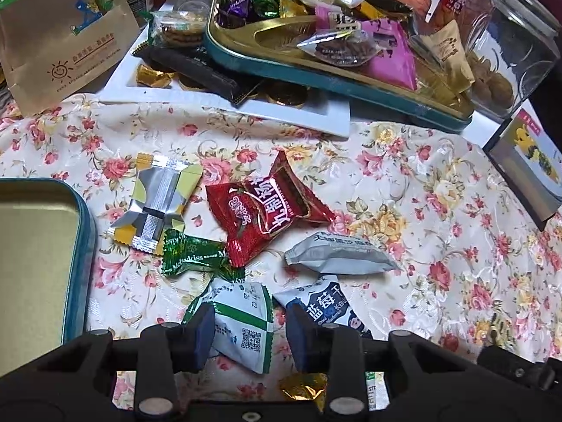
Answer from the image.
> Starting above the green twist-wrapped candy seen at [197, 256], does the gripper need to move left in the image to reach the grey packet seen at [341, 253]?
no
> If the grey packet seen at [341, 253] got shoved away from the QR code seen at [251, 340], would it move to the right from the camera's view?
yes
